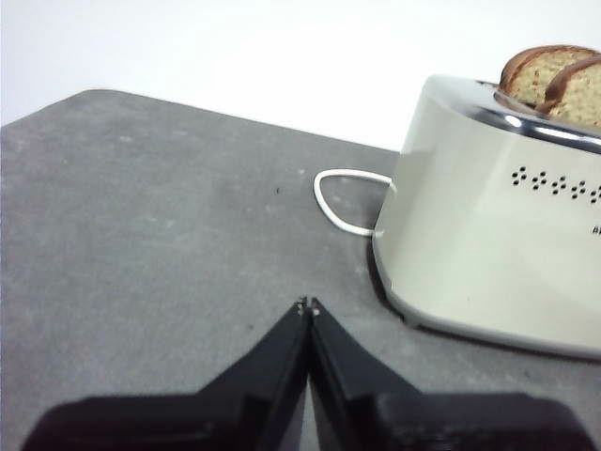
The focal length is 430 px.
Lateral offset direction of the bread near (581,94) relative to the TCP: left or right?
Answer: right
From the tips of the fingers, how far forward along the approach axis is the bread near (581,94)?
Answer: 24.6 cm
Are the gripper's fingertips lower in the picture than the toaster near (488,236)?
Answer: yep
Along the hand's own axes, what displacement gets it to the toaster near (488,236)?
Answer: right by 12.6 cm / down by 3.9 cm / forward by 16.1 cm
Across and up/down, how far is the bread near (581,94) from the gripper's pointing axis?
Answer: right by 22.2 cm / up by 5.0 cm
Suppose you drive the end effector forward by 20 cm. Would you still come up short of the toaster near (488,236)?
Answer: nope
